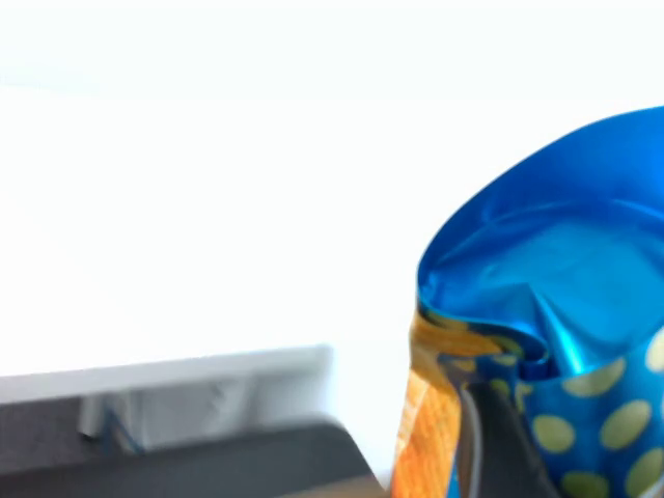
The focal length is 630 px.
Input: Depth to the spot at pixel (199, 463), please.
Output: 57.1 cm
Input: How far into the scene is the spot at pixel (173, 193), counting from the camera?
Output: 84.1 cm
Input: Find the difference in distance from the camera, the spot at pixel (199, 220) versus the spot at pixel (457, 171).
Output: 26.2 cm
